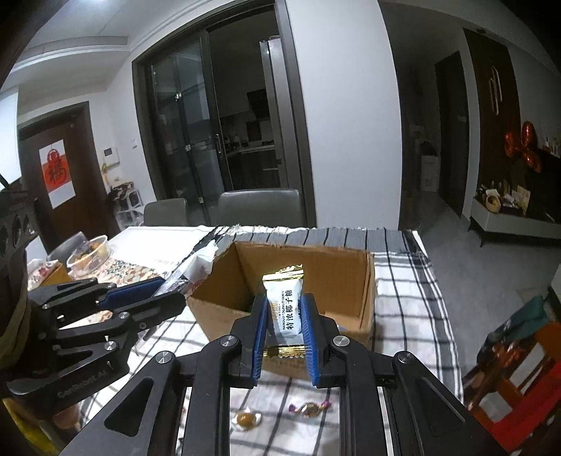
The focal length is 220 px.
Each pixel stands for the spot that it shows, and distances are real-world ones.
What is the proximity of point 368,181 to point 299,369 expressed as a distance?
4.200 feet

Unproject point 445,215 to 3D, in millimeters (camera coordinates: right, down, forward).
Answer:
(1990, -320, 2116)

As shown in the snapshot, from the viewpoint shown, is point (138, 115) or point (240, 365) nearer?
point (240, 365)

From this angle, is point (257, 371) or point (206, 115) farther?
point (206, 115)

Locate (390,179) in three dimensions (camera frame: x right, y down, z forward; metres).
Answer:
(0.684, -0.399, 1.224)

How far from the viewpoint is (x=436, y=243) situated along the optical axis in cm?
168.6

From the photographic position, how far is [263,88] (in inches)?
114.15

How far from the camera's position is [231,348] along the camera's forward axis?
2.88 inches

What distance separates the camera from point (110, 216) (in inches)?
71.38

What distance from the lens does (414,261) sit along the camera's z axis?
47.8cm

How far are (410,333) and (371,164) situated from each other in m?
1.159

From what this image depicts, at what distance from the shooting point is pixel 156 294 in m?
0.144

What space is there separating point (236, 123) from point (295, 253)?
385.9 cm

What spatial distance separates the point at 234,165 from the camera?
11.293ft

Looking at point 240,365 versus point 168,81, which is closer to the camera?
point 240,365

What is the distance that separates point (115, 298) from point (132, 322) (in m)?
0.042

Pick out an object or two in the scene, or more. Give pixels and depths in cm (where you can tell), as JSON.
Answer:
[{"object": "food bowl", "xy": [88, 253]}, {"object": "black-and-white checked tablecloth", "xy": [403, 298], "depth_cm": 38.4}]

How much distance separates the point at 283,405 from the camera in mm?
247
